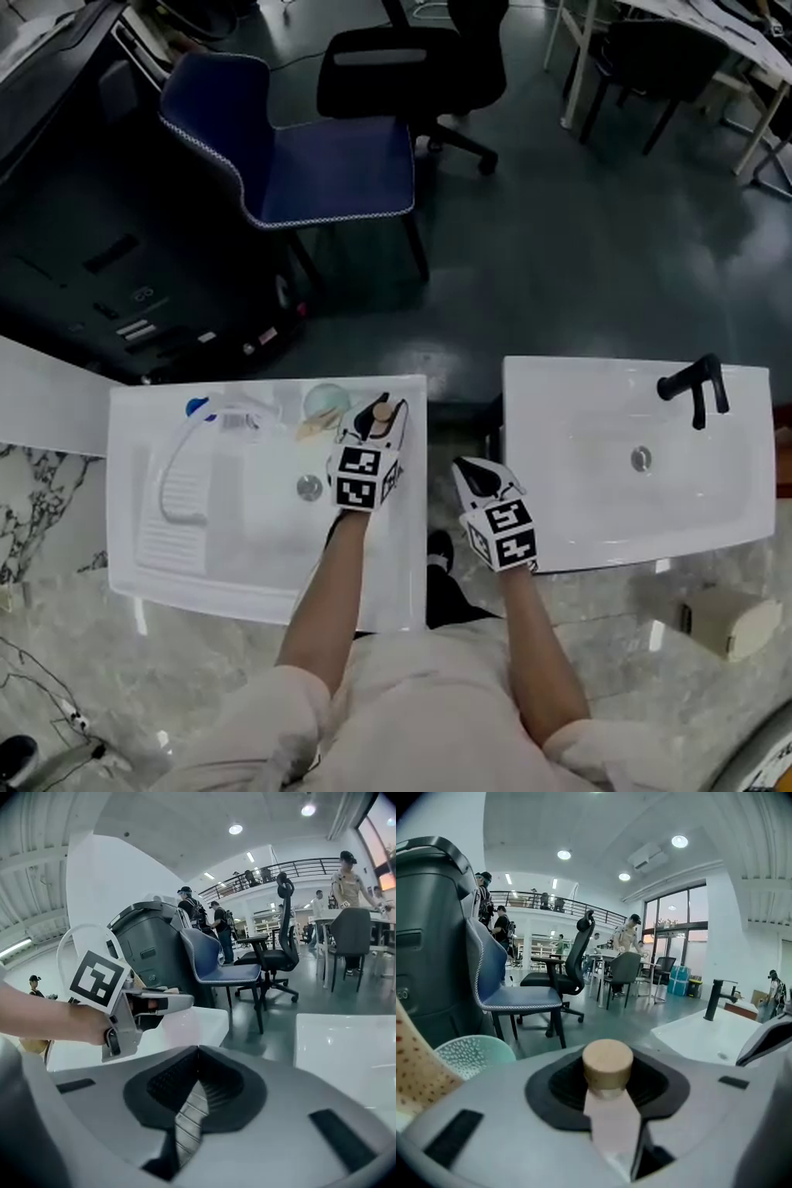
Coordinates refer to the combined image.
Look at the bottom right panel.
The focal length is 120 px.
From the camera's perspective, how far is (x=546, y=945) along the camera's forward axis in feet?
15.396

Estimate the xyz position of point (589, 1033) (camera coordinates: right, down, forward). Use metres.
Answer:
(-0.048, 0.392, 1.012)

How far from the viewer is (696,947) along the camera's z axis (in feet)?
9.995

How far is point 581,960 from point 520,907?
4973mm

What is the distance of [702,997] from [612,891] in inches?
235.71

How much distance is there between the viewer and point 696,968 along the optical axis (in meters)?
3.094

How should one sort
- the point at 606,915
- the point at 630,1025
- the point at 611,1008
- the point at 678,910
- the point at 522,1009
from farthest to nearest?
1. the point at 606,915
2. the point at 678,910
3. the point at 611,1008
4. the point at 630,1025
5. the point at 522,1009

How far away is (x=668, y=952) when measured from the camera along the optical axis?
402.6 cm

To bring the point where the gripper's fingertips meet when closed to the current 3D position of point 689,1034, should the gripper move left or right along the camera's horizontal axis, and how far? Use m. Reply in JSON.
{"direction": "right", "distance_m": 0.247}

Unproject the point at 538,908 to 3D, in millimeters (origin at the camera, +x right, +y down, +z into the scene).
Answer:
(-2388, -3417, 4151)

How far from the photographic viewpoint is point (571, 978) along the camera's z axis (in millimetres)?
1039

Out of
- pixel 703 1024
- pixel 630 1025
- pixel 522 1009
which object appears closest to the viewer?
pixel 703 1024

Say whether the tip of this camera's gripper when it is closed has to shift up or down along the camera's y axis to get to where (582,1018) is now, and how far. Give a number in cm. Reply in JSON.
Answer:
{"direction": "down", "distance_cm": 24.8}

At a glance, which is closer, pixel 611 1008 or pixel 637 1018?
pixel 637 1018

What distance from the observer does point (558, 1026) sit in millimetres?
604

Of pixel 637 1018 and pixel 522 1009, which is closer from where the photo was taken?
pixel 522 1009

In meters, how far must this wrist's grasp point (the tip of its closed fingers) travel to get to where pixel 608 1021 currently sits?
1.176

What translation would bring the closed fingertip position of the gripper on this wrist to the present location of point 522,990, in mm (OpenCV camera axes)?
(-452, -50, 551)

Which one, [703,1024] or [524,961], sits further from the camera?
[524,961]

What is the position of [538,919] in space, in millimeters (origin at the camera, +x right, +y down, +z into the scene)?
(-2338, -2919, 4238)

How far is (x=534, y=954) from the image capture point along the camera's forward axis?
459.5 cm

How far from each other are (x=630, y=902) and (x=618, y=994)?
5581 mm

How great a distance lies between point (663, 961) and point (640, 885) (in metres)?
4.842

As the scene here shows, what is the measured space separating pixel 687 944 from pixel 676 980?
1780mm

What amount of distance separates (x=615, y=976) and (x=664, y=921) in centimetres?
469.9

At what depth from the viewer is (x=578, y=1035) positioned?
976 mm

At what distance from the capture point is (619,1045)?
79 mm
